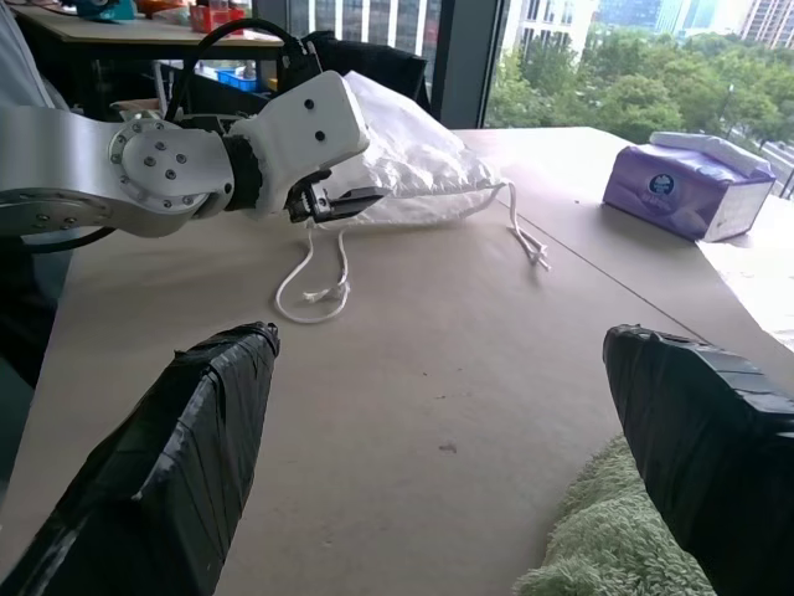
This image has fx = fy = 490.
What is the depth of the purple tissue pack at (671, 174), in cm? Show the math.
Physical size ≈ 14.0 cm
Edges: (619, 151), (757, 213)
Size in the image = sqrt((757 - 619)^2 + (213 - 151)^2) = 151 px
Distance = focal length * physical size / size in the image = 490 * 14.0 / 151 = 45.4 cm
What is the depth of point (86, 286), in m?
0.309
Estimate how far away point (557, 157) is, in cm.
66.1
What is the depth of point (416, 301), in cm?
32.2
